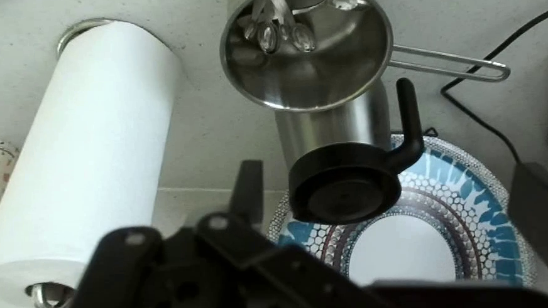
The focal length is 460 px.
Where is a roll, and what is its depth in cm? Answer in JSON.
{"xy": [94, 133], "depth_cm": 43.8}
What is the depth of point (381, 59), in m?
0.47
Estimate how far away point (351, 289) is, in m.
0.09
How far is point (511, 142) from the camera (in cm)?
75.0
